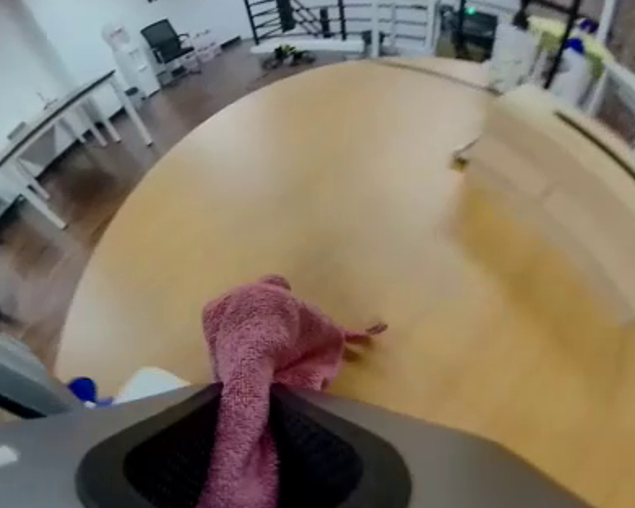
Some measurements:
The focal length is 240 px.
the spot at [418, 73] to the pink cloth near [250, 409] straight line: 59 cm
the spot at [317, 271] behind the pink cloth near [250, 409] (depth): 12 cm
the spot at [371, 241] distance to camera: 22 cm
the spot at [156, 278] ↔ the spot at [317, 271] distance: 15 cm
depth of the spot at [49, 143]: 189 cm
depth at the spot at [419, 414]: 15 cm
